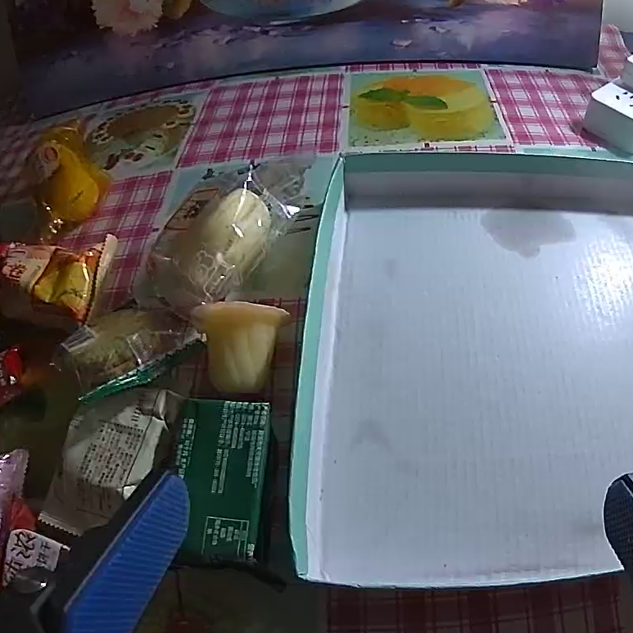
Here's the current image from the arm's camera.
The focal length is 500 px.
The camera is 211 mm above the work surface.
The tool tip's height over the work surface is 84 mm.
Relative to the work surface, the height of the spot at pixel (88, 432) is 19 mm.
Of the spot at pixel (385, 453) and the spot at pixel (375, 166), the spot at pixel (375, 166) is higher.
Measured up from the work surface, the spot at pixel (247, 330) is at 32 mm.
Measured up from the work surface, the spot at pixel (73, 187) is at 30 mm.
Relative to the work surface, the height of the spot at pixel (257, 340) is 28 mm.
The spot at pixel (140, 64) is 31 mm above the work surface.
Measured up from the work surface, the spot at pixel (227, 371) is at 22 mm.
